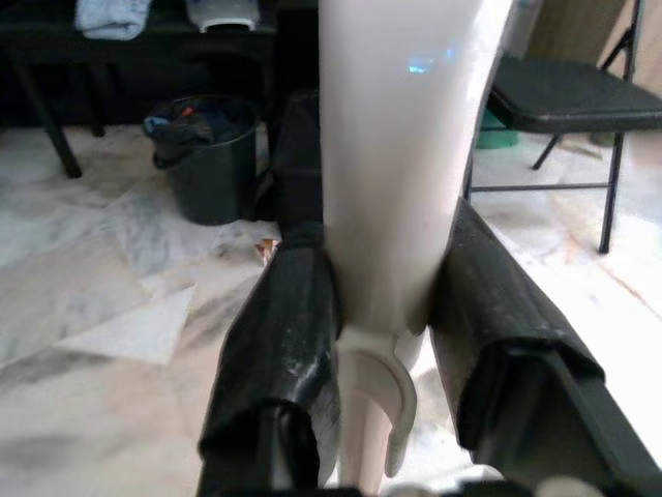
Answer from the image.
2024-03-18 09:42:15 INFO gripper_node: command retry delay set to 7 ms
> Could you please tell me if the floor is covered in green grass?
No, it isn't.
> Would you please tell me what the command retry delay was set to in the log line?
The command retry delay was set to 7 ms.
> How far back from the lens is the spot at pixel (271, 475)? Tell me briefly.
Maybe 7.4 cm.
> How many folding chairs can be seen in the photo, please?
There is one folding chair in view.
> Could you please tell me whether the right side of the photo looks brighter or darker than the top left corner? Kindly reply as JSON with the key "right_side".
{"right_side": "brighter"}
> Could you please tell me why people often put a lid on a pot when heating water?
A lid keeps the heat in, so the water boils sooner.
